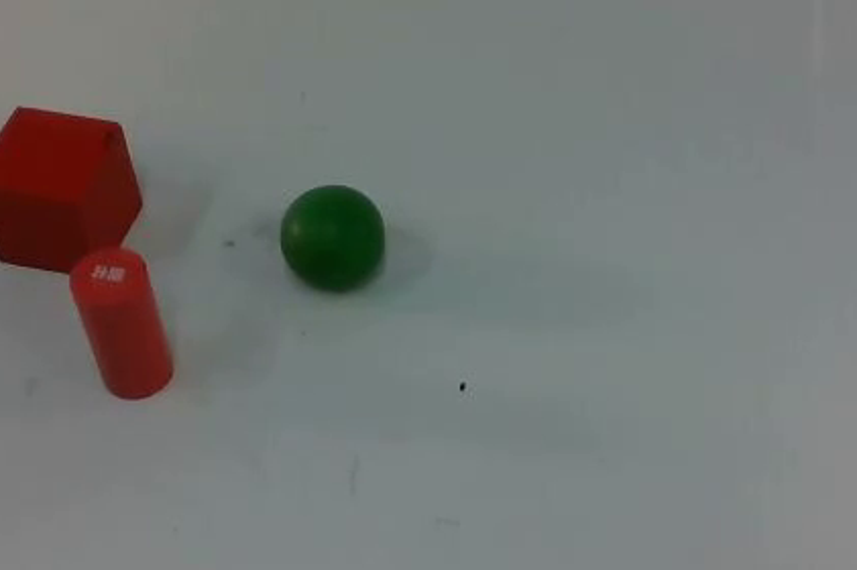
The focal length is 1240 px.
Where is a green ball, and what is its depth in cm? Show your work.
Location: (330, 235)
Edge pixels: (279, 239), (385, 239)
Apparent size = 385 - 279 = 106 px
Physical size ~ 4.4 cm
Depth = focal length * physical size / apparent size = 1240 * 4.4 / 106 = 51.5 cm
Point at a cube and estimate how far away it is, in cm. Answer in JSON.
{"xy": [55, 188], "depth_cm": 50.6}
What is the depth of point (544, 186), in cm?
57.3
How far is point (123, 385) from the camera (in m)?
0.49
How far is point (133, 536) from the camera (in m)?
0.45
